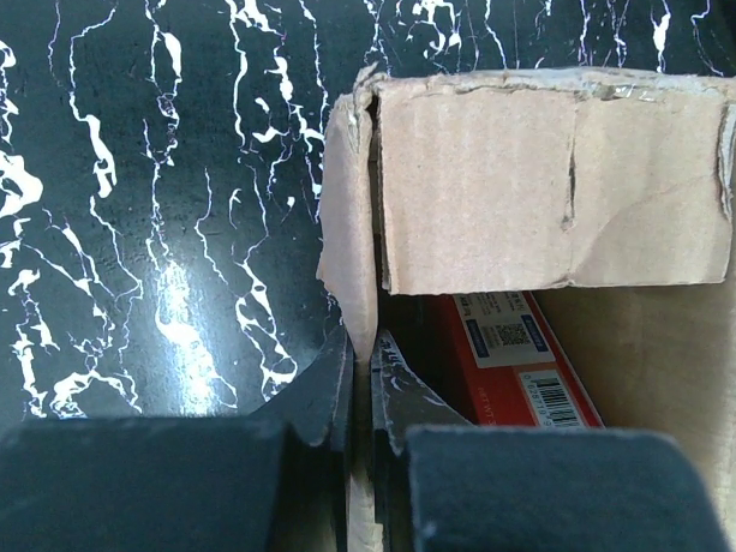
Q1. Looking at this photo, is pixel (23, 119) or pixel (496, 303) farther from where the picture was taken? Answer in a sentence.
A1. Pixel (23, 119) is the farther one.

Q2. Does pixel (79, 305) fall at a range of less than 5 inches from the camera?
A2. No.

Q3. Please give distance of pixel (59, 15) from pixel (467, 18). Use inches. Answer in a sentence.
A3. I get 10.6 inches.

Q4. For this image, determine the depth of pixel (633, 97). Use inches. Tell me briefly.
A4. About 4.3 inches from the camera.

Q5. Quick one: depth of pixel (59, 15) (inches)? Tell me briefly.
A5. About 11.4 inches.

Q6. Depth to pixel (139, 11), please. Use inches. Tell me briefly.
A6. Somewhere near 11.7 inches.

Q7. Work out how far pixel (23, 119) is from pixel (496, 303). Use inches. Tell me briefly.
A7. 12.2 inches

